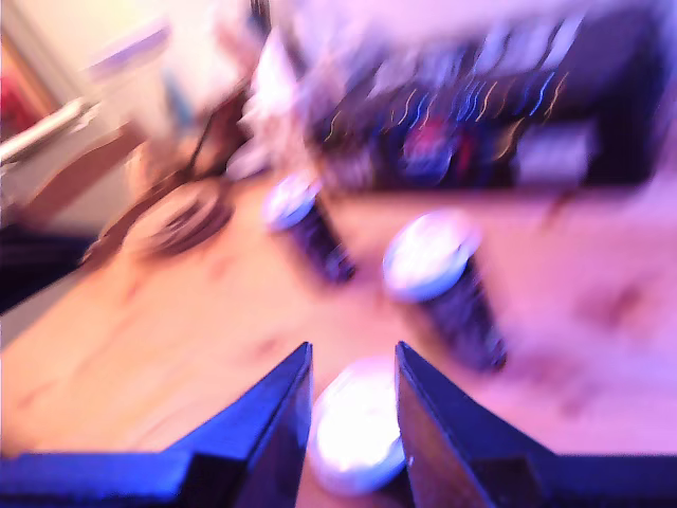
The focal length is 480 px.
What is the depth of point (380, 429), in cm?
22.5
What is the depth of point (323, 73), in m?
0.780
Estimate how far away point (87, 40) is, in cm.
128.0
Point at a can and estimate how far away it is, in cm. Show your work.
Pixel: (294, 209)
Opposite edges: (282, 181), (327, 280)
Apparent size = √((327 - 282)² + (280 - 181)²) = 109 px
True size ≈ 11.3 cm
Distance = focal length · true size / apparent size = 480 · 11.3 / 109 = 49.8 cm
